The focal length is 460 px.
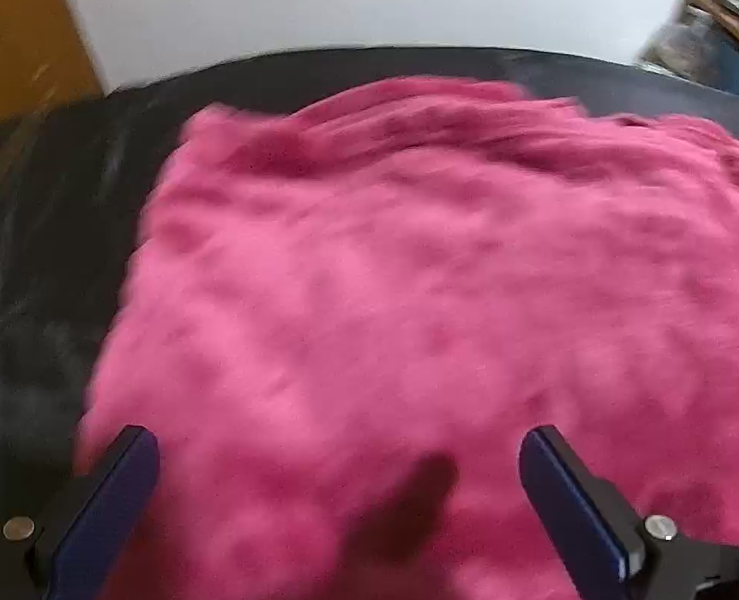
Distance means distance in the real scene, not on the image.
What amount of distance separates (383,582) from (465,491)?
0.144 feet

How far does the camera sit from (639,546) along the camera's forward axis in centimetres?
6.6

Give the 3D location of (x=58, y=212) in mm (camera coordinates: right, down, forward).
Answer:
(-243, -69, 301)

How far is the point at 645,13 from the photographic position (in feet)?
3.960

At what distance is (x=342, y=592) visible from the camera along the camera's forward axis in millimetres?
138

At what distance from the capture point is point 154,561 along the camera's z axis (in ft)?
0.470

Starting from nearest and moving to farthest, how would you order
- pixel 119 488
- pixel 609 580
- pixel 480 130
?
pixel 609 580 < pixel 119 488 < pixel 480 130

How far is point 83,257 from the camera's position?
10.68 inches

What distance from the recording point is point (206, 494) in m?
0.155

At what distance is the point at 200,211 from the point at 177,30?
5.159 feet

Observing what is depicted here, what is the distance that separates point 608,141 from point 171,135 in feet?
1.056

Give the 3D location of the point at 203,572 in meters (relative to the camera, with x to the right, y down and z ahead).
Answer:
(-0.059, 0.100, 0.141)

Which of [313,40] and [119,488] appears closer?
[119,488]

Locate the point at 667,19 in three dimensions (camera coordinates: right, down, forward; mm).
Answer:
(1112, -1013, 1203)

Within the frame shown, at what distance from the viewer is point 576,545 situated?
3.28 inches

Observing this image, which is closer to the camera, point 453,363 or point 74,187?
point 453,363

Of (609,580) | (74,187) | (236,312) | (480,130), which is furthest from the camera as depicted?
(74,187)

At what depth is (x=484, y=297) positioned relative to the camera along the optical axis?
0.194m

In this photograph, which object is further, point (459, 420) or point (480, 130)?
point (480, 130)

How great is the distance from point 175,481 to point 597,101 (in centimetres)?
42.1

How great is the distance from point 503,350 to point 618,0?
1.676m

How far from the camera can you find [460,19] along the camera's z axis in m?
1.342

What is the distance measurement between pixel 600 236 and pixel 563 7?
1.532 m
